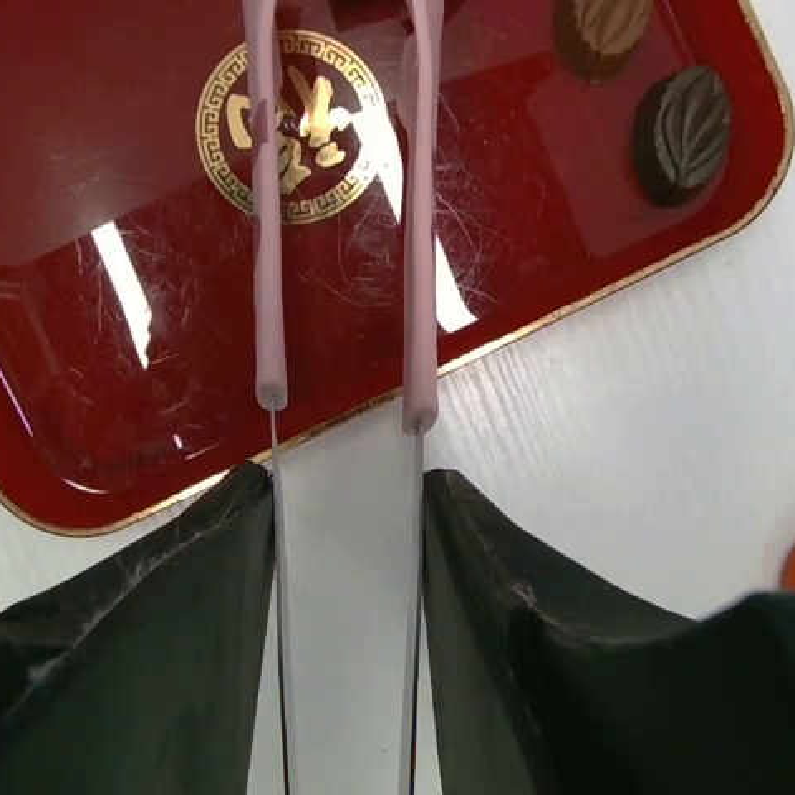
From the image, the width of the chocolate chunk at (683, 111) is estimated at 24 mm.
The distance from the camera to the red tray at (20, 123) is 208 mm.
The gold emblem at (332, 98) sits 205 mm from the camera.
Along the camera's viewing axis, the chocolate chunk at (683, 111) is 190 mm out.
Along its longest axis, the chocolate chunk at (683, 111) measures 34 mm.
